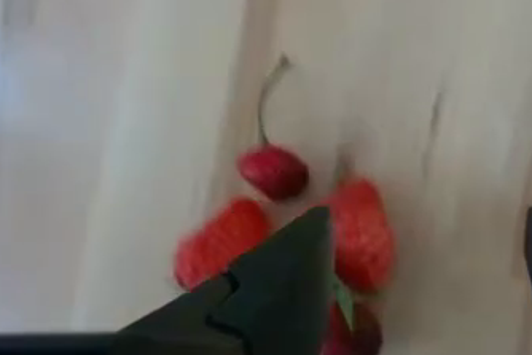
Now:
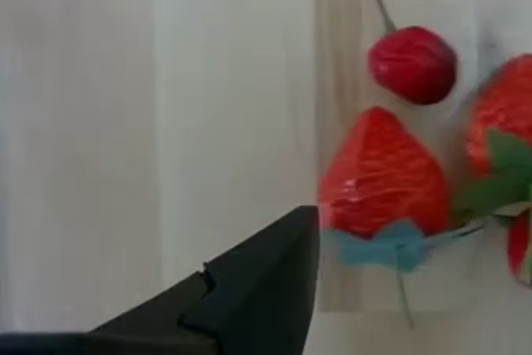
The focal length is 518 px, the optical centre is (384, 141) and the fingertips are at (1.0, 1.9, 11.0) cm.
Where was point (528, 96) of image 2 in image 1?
[346, 212]
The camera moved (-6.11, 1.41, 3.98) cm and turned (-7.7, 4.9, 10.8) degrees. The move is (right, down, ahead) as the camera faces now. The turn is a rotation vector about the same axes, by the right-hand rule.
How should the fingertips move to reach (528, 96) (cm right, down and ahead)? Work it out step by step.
Match in image 1: (346, 212)
Lens distortion: small
Corrected for the turn = (346, 212) rotated by (7.7, -4.9, -10.8) degrees = (309, 153)
Shift in x = 309 - 528 = -219 px
Pixels from centre = 309 - 384 = -75 px
Depth = (focal length * move right - pixels from centre * move ahead) / shift = (518 * (-6.11) - (-75) * 3.98) / (-219) = (-3164.98 - (-298.5)) / (-219) = -2866.48 / (-219) = 13.1 cm
Right of the camera = (x - centre x) * depth / focal length = (528 - 384) * 13.1 / 518 = 3.6 cm
Down from the camera = (y - centre y) * depth / focal length = (96 - 141) * 13.1 / 518 = -1.1 cm
Offset = (right, down, depth) - fingertips = (3.6, -1.1, 13.1) - (1.0, 1.9, 11.0) = (2.6, -3.0, 2.1) cm
Between the fingers? no
